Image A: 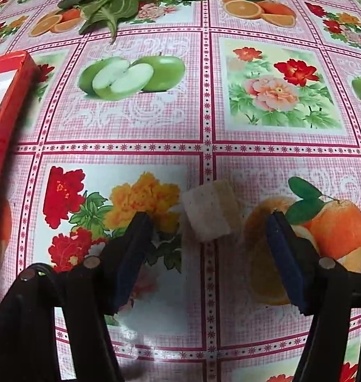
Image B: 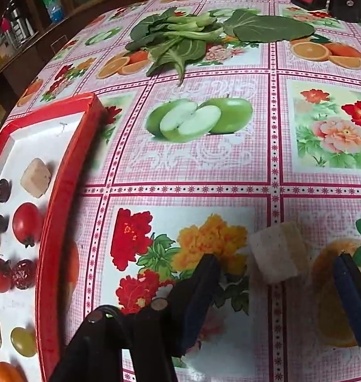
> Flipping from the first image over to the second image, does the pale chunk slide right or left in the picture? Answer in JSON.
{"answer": "right"}
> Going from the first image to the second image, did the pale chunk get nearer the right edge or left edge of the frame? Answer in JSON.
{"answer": "right edge"}
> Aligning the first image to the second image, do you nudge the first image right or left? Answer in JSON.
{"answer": "right"}
